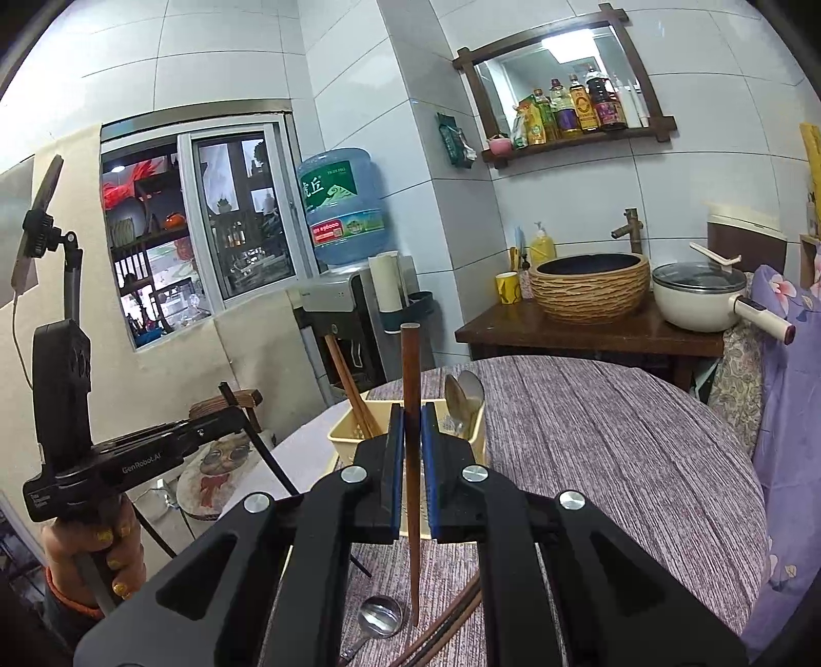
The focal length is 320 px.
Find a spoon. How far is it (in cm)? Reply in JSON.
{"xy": [454, 397], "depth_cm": 27.7}
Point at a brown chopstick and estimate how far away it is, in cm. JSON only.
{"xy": [411, 371], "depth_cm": 11.3}
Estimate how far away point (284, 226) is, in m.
1.096
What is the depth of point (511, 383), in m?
0.591
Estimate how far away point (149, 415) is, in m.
0.710
